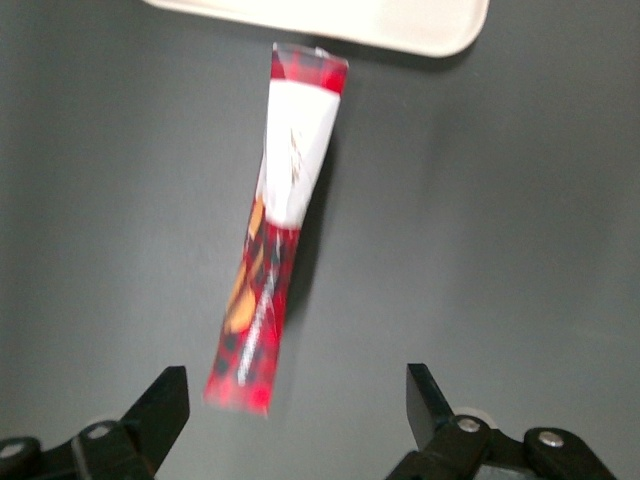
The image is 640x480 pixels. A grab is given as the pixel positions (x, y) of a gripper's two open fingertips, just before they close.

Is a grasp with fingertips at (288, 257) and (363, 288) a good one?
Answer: No

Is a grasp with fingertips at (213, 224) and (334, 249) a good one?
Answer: Yes

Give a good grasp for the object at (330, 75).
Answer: [[234, 227], [314, 245]]

